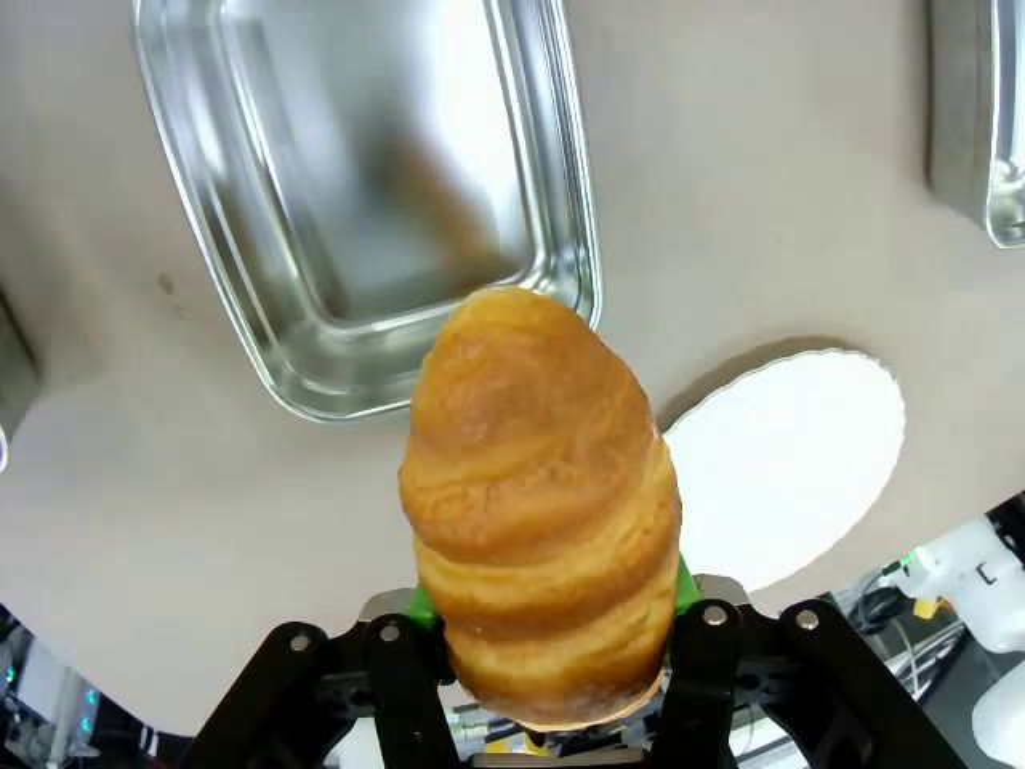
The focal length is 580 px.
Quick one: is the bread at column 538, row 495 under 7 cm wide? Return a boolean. true
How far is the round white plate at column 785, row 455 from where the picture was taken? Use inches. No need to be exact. 13 in
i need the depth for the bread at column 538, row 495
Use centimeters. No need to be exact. 9 cm
